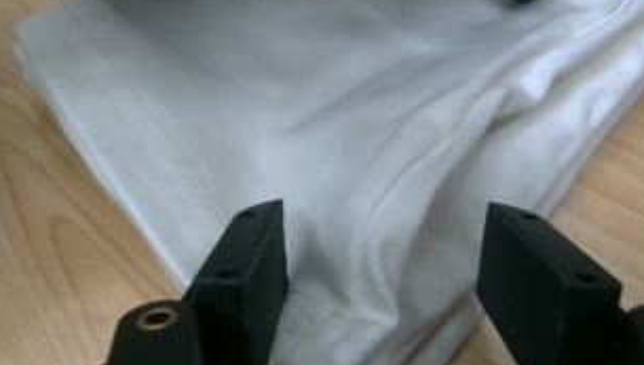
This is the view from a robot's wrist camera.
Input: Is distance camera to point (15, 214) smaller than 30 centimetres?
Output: yes
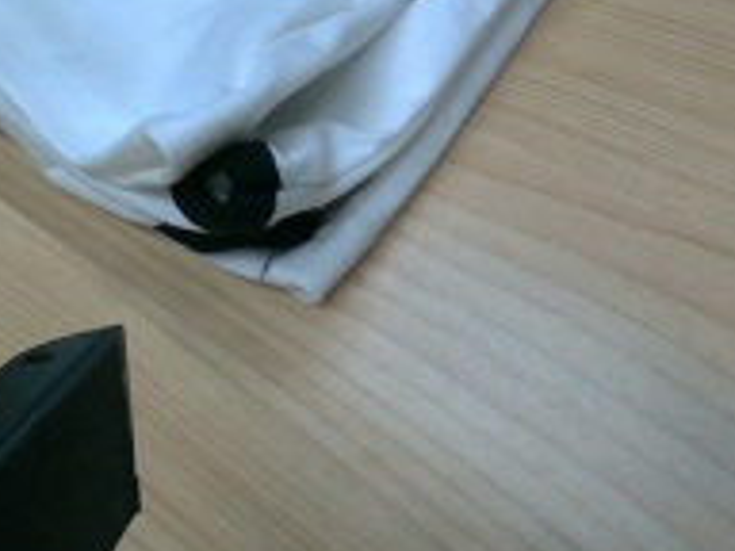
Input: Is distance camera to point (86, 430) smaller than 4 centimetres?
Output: no
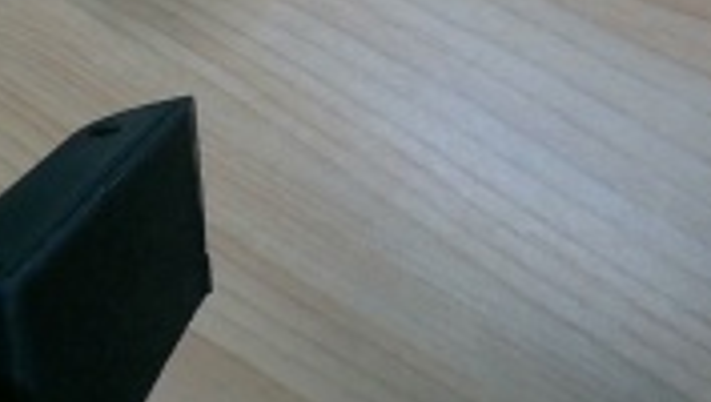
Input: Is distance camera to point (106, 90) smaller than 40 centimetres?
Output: yes
